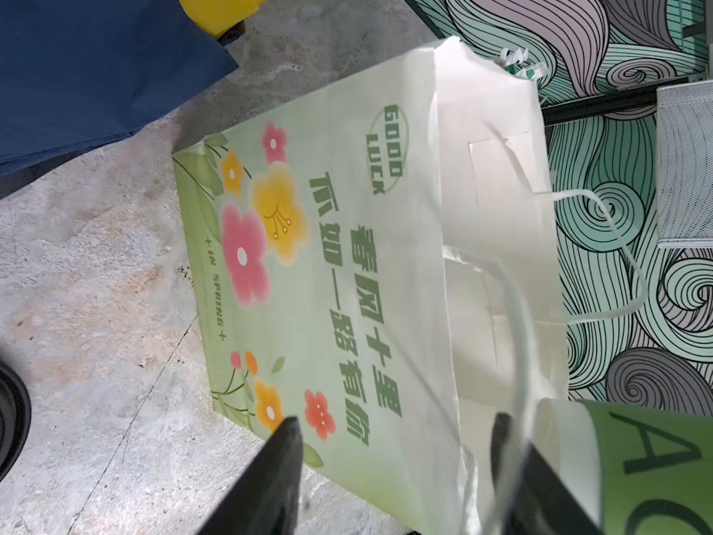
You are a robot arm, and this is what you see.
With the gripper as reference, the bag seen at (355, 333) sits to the left.
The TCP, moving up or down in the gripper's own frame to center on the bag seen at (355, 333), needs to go 46 mm down.
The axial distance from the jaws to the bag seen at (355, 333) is 81 mm.
